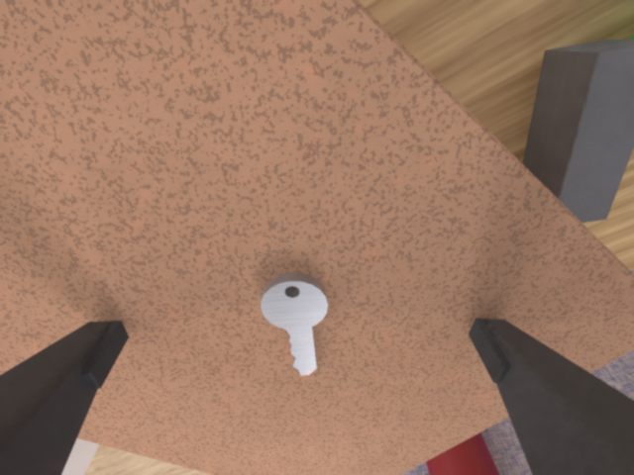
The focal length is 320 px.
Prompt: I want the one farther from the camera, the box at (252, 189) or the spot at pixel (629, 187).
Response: spot at pixel (629, 187)

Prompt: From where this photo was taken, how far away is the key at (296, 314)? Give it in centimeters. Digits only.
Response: 8.8

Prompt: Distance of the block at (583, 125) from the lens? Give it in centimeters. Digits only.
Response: 13.1

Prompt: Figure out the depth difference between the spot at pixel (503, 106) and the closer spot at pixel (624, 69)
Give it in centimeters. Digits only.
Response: 3.6

